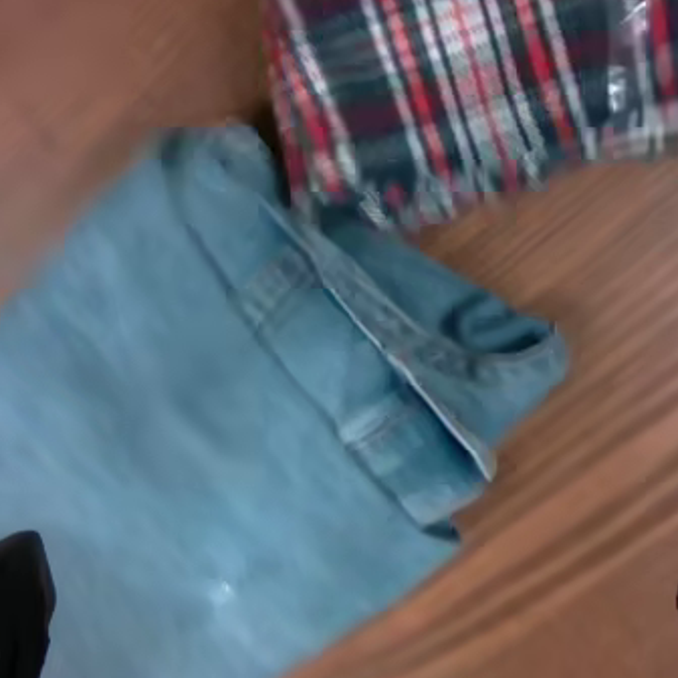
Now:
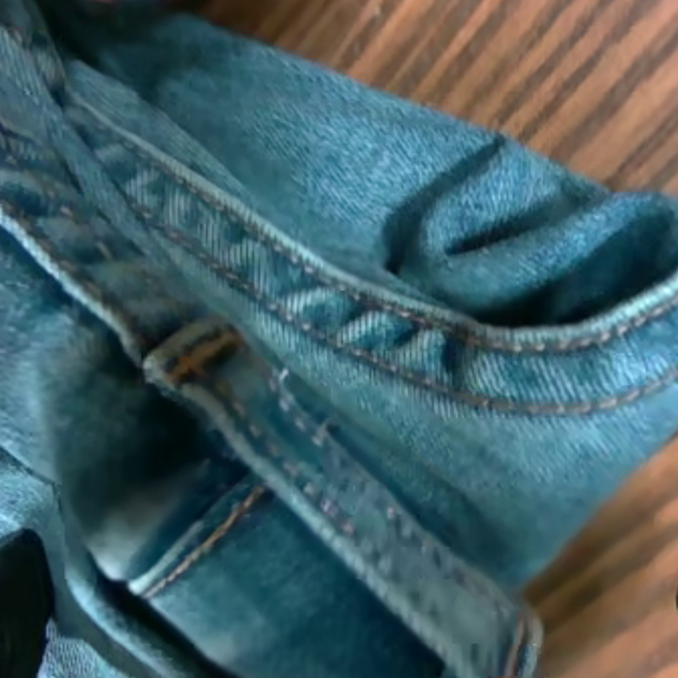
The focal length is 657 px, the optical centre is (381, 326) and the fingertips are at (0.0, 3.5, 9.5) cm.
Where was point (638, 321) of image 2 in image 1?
[532, 361]
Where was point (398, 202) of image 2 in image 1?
[448, 310]
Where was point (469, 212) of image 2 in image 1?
[475, 318]
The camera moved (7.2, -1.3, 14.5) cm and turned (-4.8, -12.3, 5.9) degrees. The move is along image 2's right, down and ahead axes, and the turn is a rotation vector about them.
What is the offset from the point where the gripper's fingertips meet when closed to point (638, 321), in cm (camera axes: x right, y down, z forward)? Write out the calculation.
Match in image 1: (532, 361)
Lens distortion: too large to triangulate
Estimated depth ≈ 8.1 cm
Right of the camera = (x - centre x) * depth / focal length = (638 - 381) * 8.1 / 657 = 3.2 cm
Down from the camera = (y - centre y) * depth / focal length = (321 - 326) * 8.1 / 657 = -0.1 cm
Offset = (right, down, depth) - fingertips = (3.2, -0.1, 8.1) - (0.0, 3.5, 9.5) = (3.2, -3.6, -1.4) cm
Between the fingers? no
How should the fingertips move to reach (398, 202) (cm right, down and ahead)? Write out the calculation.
Match in image 1: (448, 310)
Lens distortion: small
With the camera's turn undone = (448, 310) rotated by (4.8, 12.3, -5.9) degrees = (592, 238)
Disparity in x = 592 - 398 = 194 px
Pixels from centre = 592 - 381 = 211 px
Depth = (focal length * move right - pixels from centre * move ahead) / disparity = (657 * 7.2 - 211 * 14.5) / 194 = (4730.4 - 3059.5) / 194 = 1670.9 / 194 = 8.6 cm
Right of the camera = (x - centre x) * depth / focal length = (398 - 381) * 8.6 / 657 = 0.2 cm
Down from the camera = (y - centre y) * depth / focal length = (202 - 326) * 8.6 / 657 = -1.6 cm
Offset = (right, down, depth) - fingertips = (0.2, -1.6, 8.6) - (0.0, 3.5, 9.5) = (0.2, -5.1, -0.9) cm
Between the fingers? no
